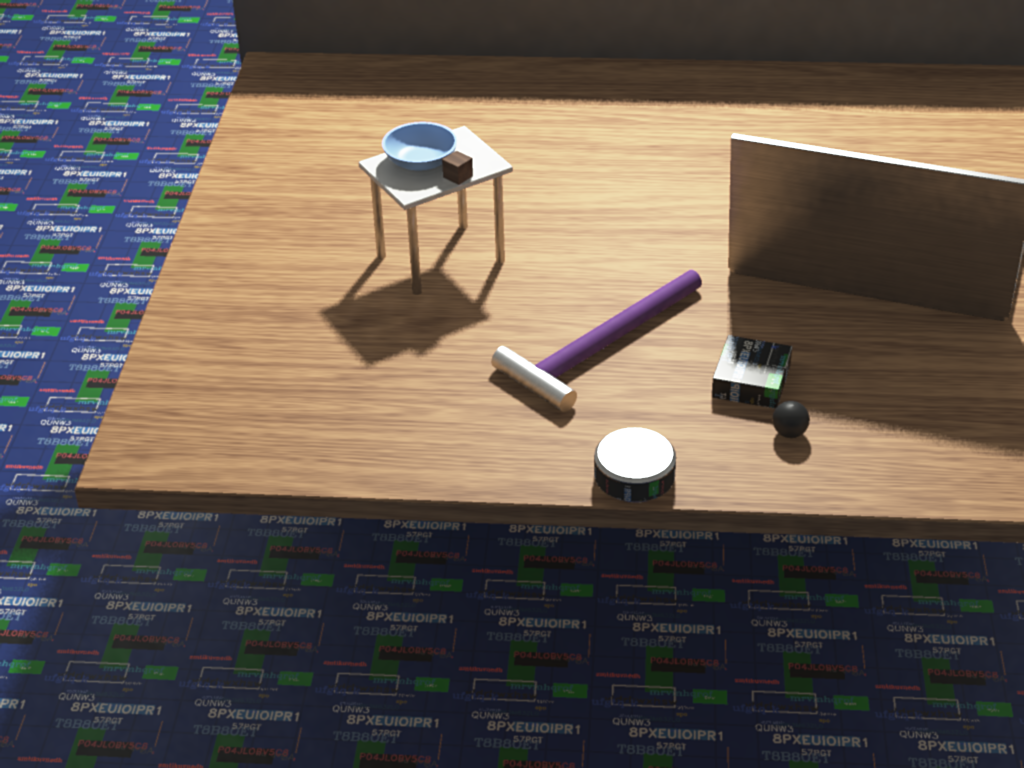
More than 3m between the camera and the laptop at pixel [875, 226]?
nope
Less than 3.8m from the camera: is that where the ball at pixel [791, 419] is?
yep
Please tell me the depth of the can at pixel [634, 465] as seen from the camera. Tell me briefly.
Looks like 1.82m.
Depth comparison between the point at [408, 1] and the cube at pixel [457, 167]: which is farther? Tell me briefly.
Looks like the point at [408, 1].
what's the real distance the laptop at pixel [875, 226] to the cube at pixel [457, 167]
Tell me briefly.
roughly 0.48m
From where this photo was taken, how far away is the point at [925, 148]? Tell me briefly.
The depth is 2.34m.
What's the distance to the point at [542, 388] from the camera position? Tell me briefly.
About 1.94m.
